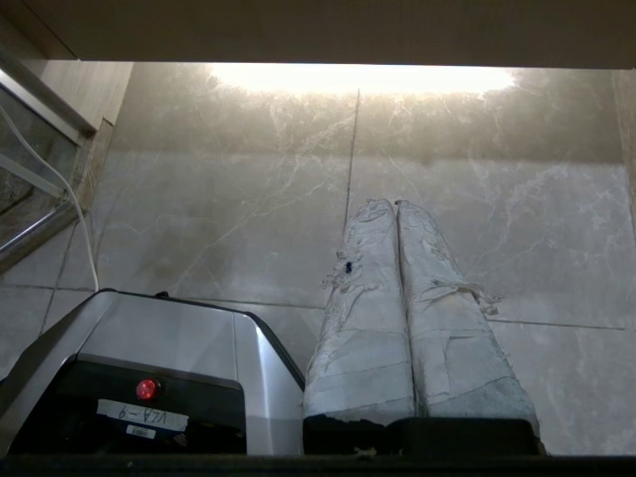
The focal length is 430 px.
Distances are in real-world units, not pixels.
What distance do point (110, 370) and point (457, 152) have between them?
72.7cm

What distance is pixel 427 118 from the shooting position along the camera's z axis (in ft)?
2.998

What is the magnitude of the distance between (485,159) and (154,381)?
0.718 meters

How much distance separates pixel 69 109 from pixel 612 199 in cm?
110.3

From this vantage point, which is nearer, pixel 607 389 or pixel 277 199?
pixel 607 389

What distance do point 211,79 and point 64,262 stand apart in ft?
1.696

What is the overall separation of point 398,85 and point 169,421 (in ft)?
2.604

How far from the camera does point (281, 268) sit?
0.849 m

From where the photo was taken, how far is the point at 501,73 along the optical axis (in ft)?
3.043

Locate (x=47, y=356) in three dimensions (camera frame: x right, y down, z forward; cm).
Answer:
(-36.7, 16.1, 61.2)

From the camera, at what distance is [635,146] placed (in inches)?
30.35

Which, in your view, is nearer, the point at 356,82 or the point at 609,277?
the point at 609,277

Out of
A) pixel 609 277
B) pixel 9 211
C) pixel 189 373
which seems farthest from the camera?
pixel 9 211

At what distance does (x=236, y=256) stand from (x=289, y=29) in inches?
16.90

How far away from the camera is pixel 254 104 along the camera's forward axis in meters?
0.994

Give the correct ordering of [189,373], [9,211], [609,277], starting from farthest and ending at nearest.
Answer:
[9,211], [609,277], [189,373]

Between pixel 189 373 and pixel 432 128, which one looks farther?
pixel 432 128

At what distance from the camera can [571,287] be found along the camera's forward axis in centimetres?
74.4

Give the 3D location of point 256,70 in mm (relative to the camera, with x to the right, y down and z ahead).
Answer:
(-144, -398, 1027)

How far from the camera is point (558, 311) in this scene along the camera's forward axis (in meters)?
0.734

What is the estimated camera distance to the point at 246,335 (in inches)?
22.22

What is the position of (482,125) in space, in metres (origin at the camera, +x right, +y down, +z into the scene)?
(0.354, -0.243, 0.889)

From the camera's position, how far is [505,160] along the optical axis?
852 mm
